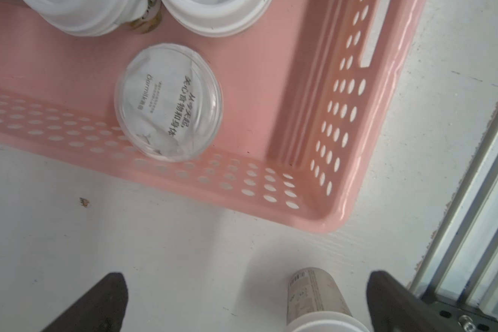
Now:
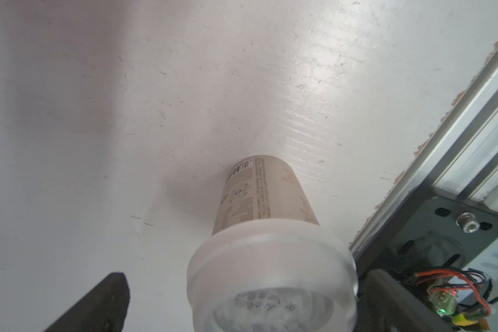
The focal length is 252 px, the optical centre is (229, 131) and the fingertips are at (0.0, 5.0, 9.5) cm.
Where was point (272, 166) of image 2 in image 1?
[320, 276]
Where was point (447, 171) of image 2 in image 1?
[442, 281]
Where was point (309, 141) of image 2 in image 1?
[342, 259]
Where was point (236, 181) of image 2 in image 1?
[298, 286]
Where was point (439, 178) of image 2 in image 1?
[438, 286]
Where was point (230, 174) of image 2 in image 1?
[293, 279]
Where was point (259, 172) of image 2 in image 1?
[312, 280]
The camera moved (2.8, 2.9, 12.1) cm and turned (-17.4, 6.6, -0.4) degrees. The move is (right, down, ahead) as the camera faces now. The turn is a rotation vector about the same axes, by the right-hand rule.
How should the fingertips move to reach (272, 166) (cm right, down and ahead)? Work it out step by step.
Match in image 1: (320, 276)
Lens distortion: small, but non-square pixels can throw off triangulation
Depth ≈ 13.9 cm
Right of the camera = (x − centre x) × depth / focal length = (272 − 229) × 13.9 / 252 = 2.4 cm
Down from the camera = (y − centre y) × depth / focal length = (166 − 131) × 13.9 / 252 = 1.9 cm
Offset = (right, down, depth) − fingertips = (2.4, 1.9, 13.9) − (0.0, 5.0, 9.5) = (2.4, -3.1, 4.4) cm
Would the fingertips close on that exact spot? no
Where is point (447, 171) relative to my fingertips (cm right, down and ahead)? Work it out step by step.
Match in image 1: (442, 281)
Lens distortion: small
Corrected for the turn = (442, 281) rotated by (17.4, -6.6, 0.4) degrees = (376, 185)
Shift in x = 376 − 447 = -71 px
Pixels from centre = 376 − 229 = 147 px
Depth = (focal length × move right − pixels from centre × move ahead) / shift = (252 × 2.8 − 147 × 12.1) / (-71) = (705.6 − 1778.7) / (-71) = -1073.1 / (-71) = 15.1 cm
Right of the camera ≈ 13.0 cm
Down from the camera ≈ 2.1 cm
Offset = (right, down, depth) − fingertips = (13.0, 2.1, 15.1) − (0.0, 5.0, 9.5) = (13.0, -2.9, 5.6) cm
Would the fingertips close on that exact spot? no
